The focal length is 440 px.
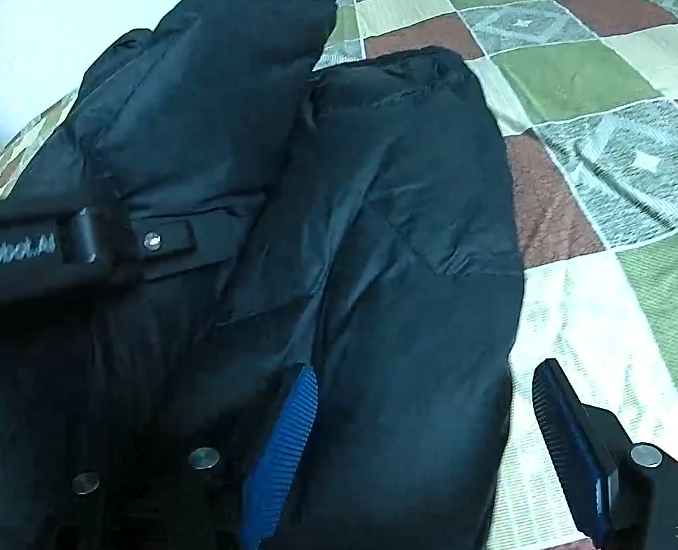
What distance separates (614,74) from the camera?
0.779ft

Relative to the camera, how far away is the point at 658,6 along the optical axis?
28.0 centimetres

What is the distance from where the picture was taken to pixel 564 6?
1.053 feet

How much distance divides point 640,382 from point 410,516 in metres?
0.093

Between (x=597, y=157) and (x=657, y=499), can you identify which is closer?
(x=657, y=499)

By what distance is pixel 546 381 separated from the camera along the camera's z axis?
92mm

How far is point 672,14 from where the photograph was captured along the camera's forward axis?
0.264m

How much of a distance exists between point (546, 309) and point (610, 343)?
30 millimetres

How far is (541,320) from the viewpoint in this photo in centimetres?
15.6

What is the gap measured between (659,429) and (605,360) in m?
0.034

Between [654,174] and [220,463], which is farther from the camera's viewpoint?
[654,174]

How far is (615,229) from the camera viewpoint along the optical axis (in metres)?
0.169

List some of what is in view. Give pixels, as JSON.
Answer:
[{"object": "large dark navy padded jacket", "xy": [392, 299]}]

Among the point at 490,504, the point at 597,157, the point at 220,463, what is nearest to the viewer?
the point at 220,463

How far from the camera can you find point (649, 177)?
0.178 m

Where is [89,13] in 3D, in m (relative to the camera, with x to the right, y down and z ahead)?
(-0.565, -0.533, 0.694)

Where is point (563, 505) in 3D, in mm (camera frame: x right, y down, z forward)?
(66, 74, 109)
